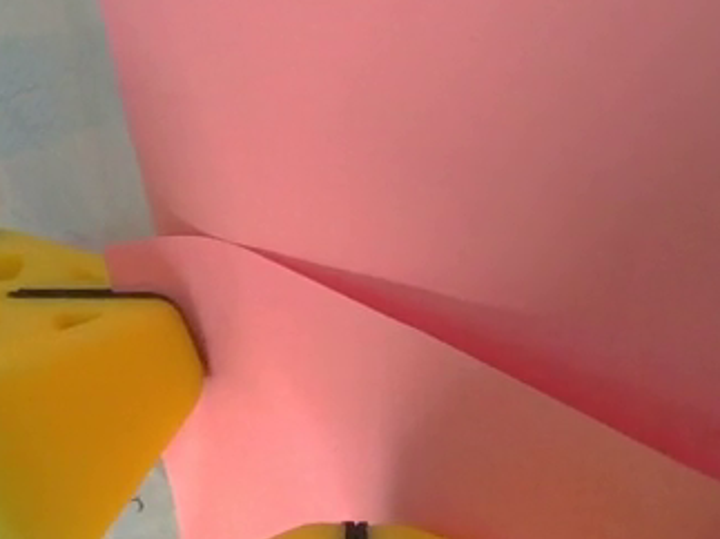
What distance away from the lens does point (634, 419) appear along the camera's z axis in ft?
0.23

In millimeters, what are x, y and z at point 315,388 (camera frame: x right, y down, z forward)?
(-5, 13, 100)

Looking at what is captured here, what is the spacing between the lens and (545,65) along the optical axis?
0.217ft

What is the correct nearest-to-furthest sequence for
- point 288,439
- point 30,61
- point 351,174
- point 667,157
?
point 667,157
point 351,174
point 288,439
point 30,61

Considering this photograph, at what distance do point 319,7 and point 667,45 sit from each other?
36mm

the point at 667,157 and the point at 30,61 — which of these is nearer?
the point at 667,157

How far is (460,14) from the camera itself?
71 mm

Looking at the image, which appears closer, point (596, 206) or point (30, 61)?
point (596, 206)

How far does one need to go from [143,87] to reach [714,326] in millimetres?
79

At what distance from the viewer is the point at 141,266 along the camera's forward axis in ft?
0.40

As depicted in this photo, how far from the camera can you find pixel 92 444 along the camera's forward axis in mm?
105

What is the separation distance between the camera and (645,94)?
6.1 centimetres

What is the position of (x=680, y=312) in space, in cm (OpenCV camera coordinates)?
(2.3, 0.3, 6.4)

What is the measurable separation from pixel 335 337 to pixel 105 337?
0.100 feet

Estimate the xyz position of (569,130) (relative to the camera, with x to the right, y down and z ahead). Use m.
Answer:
(0.016, -0.011, 0.066)

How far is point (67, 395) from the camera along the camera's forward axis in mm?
102

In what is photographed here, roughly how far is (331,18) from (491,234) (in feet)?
0.09

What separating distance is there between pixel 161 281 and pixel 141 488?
0.07 m

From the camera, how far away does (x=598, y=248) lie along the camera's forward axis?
68 mm

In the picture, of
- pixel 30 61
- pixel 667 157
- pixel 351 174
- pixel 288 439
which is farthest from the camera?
pixel 30 61

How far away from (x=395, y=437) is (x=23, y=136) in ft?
0.33

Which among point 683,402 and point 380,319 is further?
point 380,319

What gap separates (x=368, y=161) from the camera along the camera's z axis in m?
0.09
